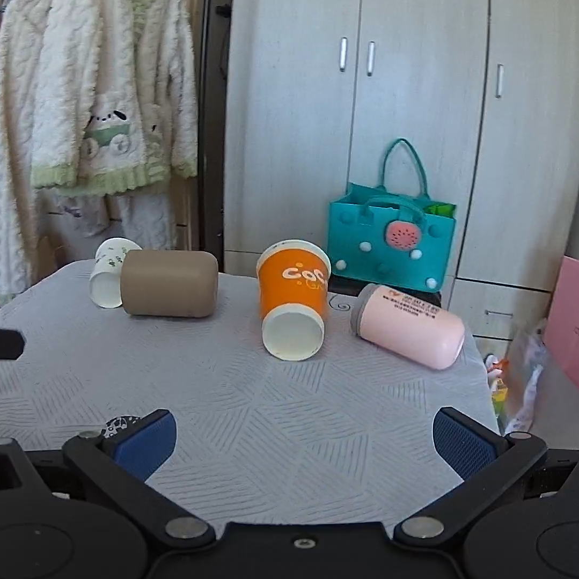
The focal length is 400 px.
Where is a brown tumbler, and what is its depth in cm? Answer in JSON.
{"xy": [159, 283], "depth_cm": 40.5}
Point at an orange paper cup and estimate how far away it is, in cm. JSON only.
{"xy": [293, 271], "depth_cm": 41.3}
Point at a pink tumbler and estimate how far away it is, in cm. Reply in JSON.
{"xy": [392, 319], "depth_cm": 39.1}
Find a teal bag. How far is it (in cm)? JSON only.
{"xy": [392, 239], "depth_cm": 87.3}
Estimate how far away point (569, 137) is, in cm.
85.9
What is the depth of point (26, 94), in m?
0.712
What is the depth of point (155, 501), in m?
0.063
